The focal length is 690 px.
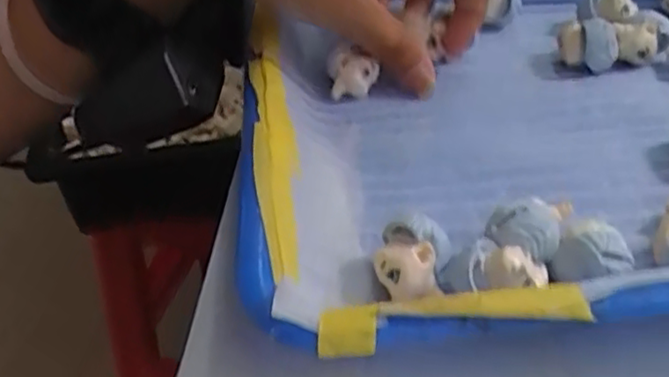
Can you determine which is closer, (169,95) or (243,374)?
(243,374)

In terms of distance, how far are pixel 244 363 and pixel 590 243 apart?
10.9cm

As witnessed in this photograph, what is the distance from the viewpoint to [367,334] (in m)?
0.183

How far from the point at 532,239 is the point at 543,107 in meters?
0.101

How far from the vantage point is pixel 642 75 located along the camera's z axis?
1.048ft

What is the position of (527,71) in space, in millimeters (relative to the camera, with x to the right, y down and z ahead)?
(95, -57, 335)

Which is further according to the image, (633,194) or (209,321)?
(633,194)

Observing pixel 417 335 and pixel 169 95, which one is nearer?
pixel 417 335

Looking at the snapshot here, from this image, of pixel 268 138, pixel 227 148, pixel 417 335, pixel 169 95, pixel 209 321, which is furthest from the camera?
pixel 227 148

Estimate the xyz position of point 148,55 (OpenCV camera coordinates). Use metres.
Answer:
(-0.077, -0.055, 0.283)

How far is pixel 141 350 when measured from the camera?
2.776ft

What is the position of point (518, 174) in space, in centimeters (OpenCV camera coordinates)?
(7.2, -0.5, 26.5)

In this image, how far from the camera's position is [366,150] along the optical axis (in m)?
0.284

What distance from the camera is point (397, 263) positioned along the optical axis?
0.699 ft

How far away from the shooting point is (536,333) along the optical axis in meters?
0.187

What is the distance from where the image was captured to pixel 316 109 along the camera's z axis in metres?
0.303

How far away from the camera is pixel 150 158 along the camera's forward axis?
56.7 centimetres

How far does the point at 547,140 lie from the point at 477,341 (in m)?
0.122

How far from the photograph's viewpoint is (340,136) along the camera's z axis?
0.960ft

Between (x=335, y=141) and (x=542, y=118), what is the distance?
0.293 ft

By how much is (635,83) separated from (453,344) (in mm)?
187

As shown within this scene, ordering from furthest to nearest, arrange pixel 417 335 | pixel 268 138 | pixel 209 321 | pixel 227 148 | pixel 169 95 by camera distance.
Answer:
pixel 227 148 → pixel 169 95 → pixel 268 138 → pixel 209 321 → pixel 417 335

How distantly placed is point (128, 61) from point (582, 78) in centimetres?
20.4
